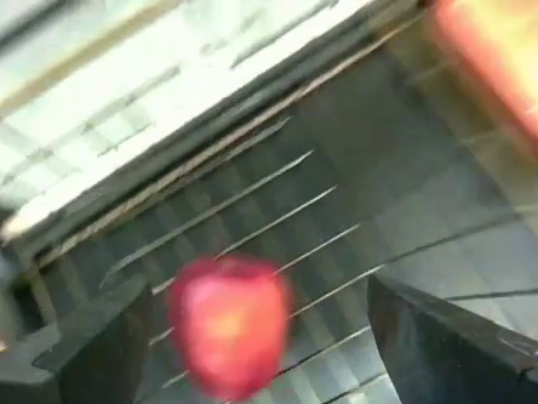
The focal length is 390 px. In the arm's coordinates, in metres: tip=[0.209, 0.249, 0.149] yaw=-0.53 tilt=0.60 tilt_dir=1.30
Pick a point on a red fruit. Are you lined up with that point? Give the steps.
Red fruit: pixel (229, 291)
Spot straight below the gripper: (279, 301)
Gap right in the image ≈ -0.024 m
Gap up in the image ≈ 0.004 m
Image right, in the arm's axes = (cos(yaw), sin(yaw)) = (cos(-0.53), sin(-0.53)) = (0.863, -0.506)
Image up, in the arm's axes = (-sin(yaw), cos(yaw)) = (0.506, 0.863)
Move = gap right · image right + gap up · image up = -0.024 · (0.863, -0.506) + 0.004 · (0.506, 0.863) = (-0.019, 0.016) m
Target = tip + move = (0.209, 0.249) + (-0.019, 0.016) = (0.190, 0.265) m
Distance to move = √((-0.019)² + 0.016²) = 0.025 m
Lined up (within 0.02 m)? 0.025 ≥ 0.02, so no
